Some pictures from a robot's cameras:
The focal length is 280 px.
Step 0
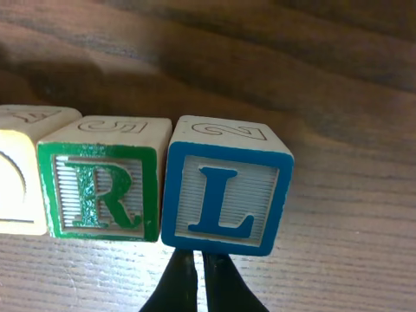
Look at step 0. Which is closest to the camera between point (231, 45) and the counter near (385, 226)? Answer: point (231, 45)
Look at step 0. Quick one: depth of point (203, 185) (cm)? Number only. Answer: 6.8
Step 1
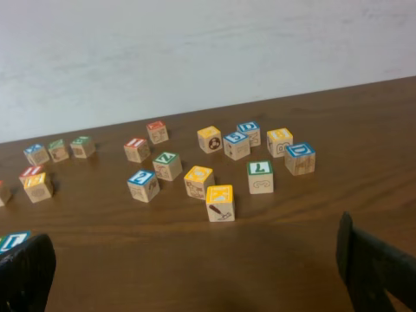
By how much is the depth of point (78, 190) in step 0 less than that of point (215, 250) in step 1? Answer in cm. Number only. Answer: 23.2
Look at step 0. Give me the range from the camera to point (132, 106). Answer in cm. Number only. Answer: 9.2
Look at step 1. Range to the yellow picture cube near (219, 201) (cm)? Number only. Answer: 31.9
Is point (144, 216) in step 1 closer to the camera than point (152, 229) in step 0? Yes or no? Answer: no
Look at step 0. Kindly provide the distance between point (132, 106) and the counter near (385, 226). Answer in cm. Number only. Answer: 10.2
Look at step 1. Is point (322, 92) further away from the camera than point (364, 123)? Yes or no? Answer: yes
